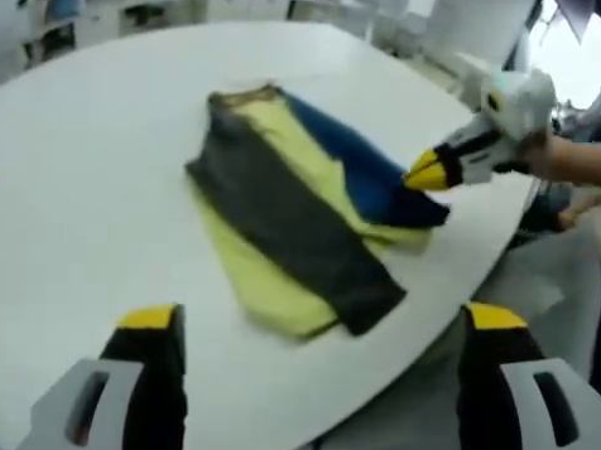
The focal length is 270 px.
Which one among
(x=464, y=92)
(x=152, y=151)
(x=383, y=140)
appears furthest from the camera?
(x=464, y=92)

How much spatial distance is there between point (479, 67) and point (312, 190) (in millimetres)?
2333

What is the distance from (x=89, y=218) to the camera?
0.850ft

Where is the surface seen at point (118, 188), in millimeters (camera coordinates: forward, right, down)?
(295, -244, -41)

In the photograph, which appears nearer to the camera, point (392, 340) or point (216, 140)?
point (392, 340)

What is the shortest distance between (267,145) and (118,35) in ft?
7.422

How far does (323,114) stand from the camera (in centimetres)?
46.2

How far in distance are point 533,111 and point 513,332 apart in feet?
0.709

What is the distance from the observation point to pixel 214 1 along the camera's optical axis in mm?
1559

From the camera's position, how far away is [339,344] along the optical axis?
0.241 meters

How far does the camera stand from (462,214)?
1.258 ft

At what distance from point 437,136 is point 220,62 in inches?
22.06

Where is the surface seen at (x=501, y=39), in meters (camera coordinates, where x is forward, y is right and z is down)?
(2.660, 3.306, -2.969)

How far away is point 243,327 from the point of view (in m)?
0.237

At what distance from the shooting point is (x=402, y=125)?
521mm

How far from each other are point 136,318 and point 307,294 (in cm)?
18.5

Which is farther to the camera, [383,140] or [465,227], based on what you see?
[383,140]

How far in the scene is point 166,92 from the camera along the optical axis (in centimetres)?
44.5

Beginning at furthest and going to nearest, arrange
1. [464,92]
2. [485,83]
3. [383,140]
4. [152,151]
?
[464,92] → [383,140] → [152,151] → [485,83]

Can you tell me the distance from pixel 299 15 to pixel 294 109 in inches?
109.22

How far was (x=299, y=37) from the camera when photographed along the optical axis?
817 mm

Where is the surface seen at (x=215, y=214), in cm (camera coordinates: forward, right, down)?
(29.9, -9.8, -1.0)

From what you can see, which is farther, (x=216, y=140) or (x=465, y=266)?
(x=216, y=140)
